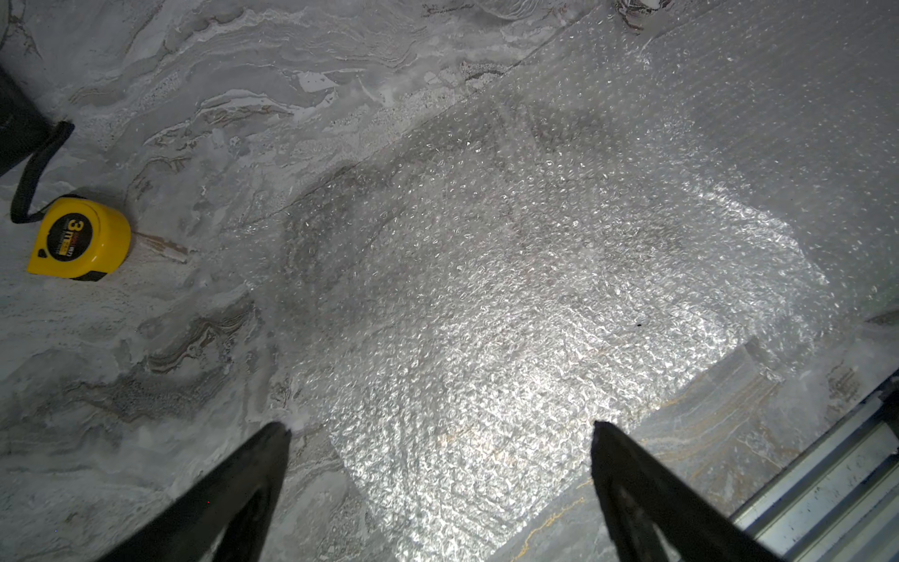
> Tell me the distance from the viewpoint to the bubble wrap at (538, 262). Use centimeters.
27.6 cm from the camera.
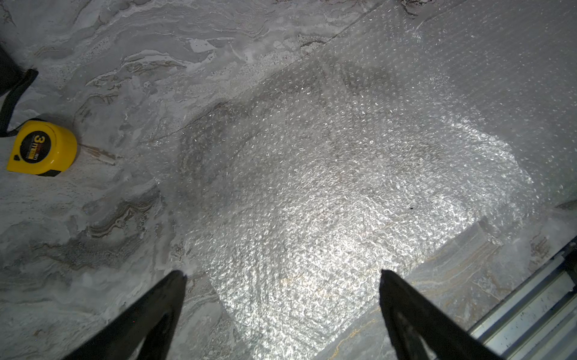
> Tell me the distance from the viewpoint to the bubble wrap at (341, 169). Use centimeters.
27.1 cm from the camera.
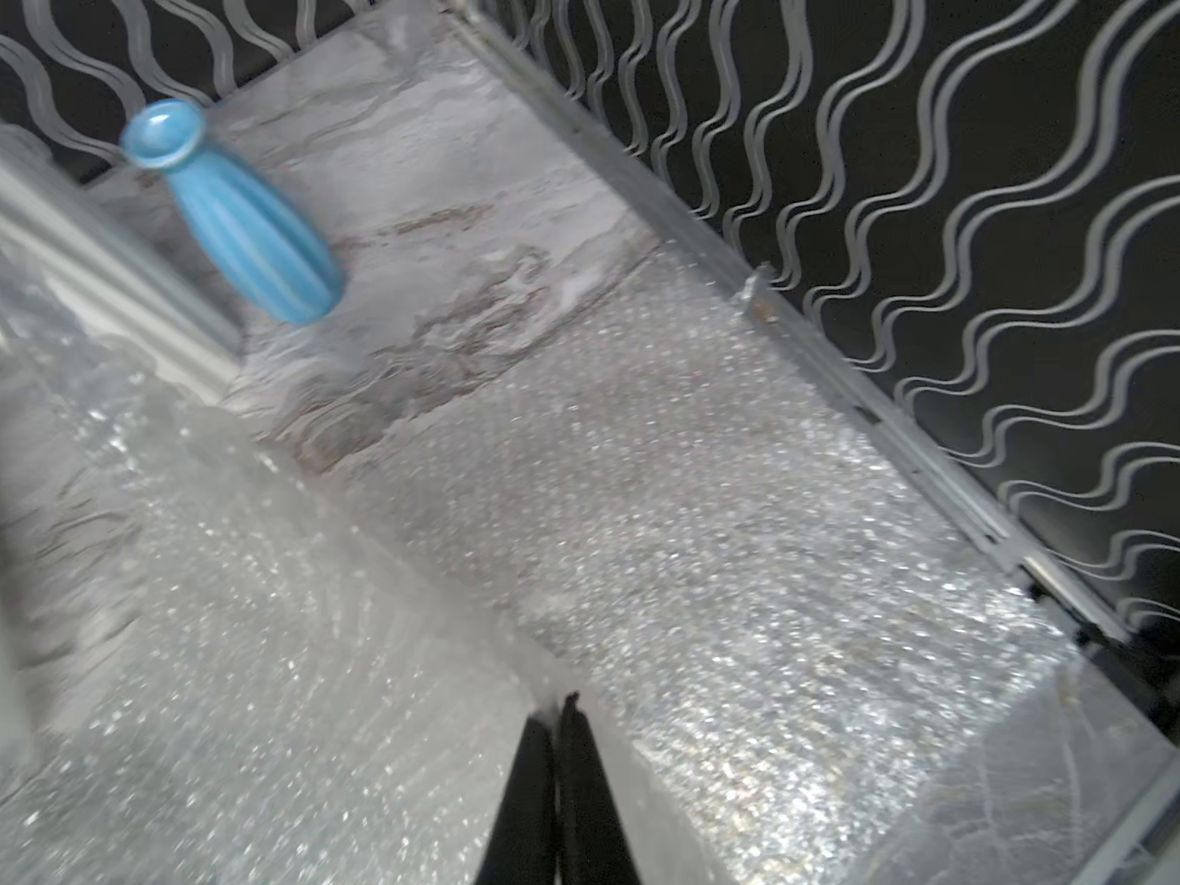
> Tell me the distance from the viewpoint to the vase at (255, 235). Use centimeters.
28.2 cm from the camera.
